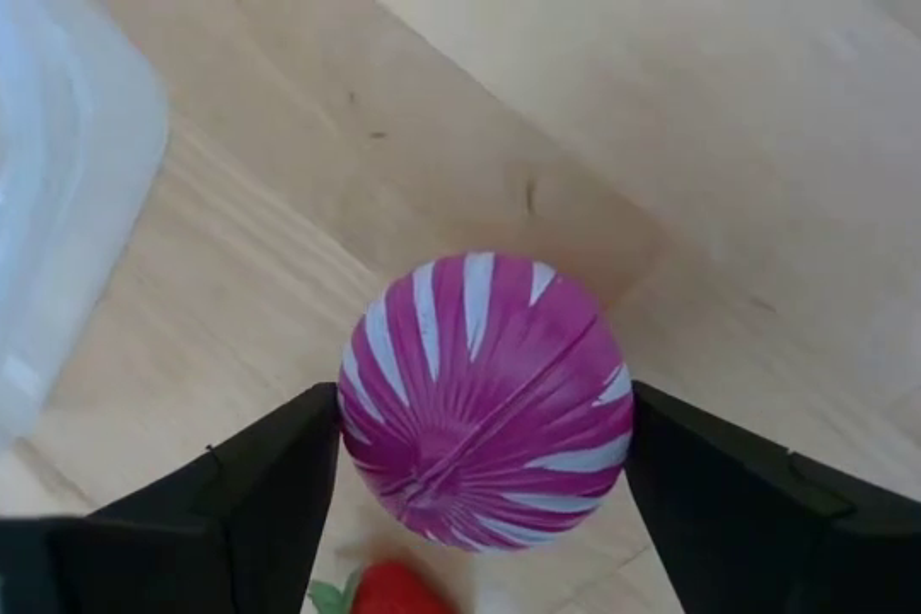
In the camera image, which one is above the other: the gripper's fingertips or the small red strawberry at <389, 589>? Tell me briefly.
The gripper's fingertips appear above the small red strawberry at <389, 589> in the camera image.

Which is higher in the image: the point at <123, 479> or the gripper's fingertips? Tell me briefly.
In the image, the gripper's fingertips appear higher than the point at <123, 479>.

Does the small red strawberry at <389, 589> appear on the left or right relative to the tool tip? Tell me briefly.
The small red strawberry at <389, 589> lies to the gripper's left.

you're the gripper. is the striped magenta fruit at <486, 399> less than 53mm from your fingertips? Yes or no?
Yes.

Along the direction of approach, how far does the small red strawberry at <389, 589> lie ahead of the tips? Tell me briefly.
To be level with the small red strawberry at <389, 589>, the gripper must still advance 1.4cm.

